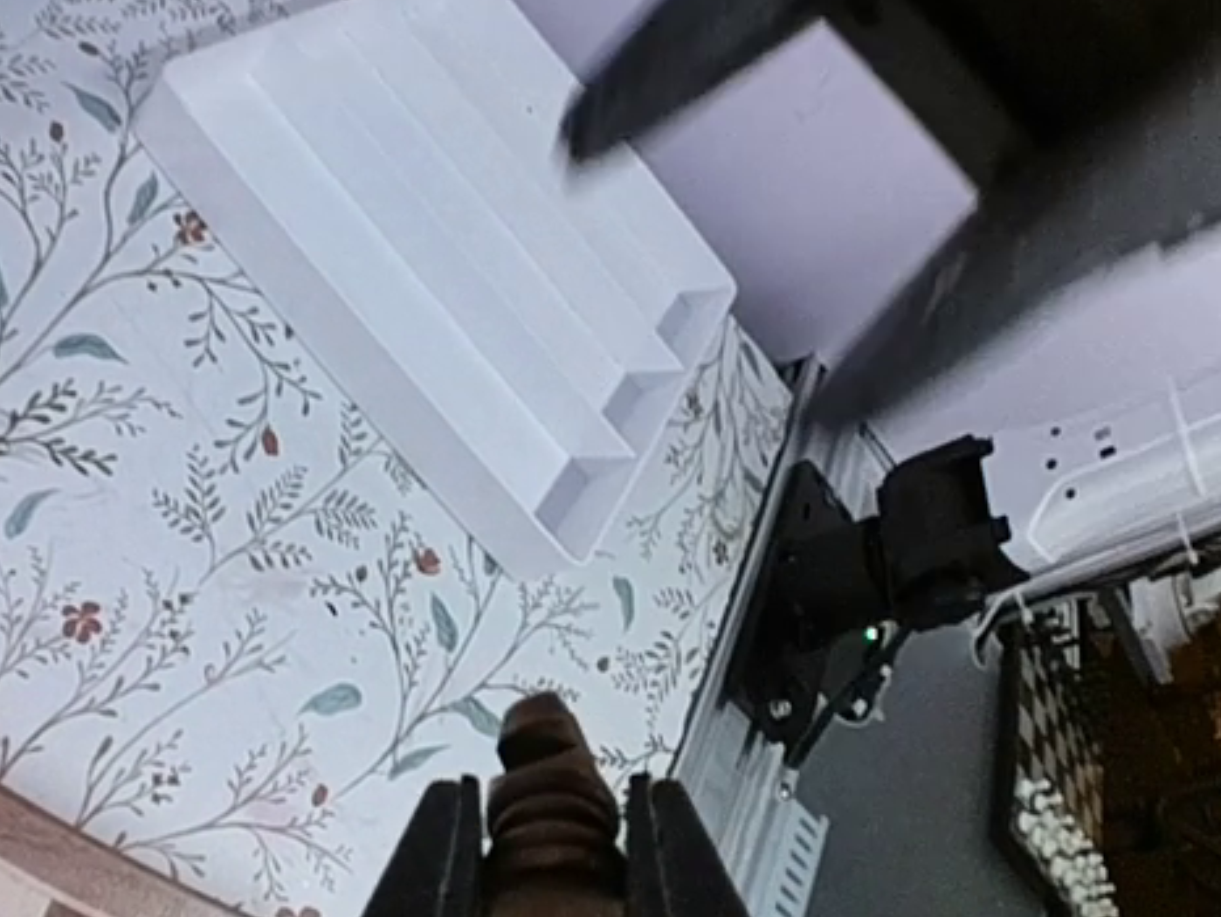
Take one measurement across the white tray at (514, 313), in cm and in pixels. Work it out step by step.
Real span ≈ 26.4 cm
Opposite edges: (282, 21), (643, 457)
Span in the image = √((643 - 282)² + (457 - 21)²) = 566 px
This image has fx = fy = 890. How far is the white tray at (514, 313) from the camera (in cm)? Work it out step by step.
Depth = focal length × real span / span in the image = 890 × 26.4 / 566 = 41.5 cm
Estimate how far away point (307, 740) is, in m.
0.28
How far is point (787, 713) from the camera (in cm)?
45.0
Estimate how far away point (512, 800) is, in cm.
9.0
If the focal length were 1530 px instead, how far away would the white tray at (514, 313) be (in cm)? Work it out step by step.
Depth = focal length × real span / span in the image = 1530 × 26.4 / 566 = 71.4 cm
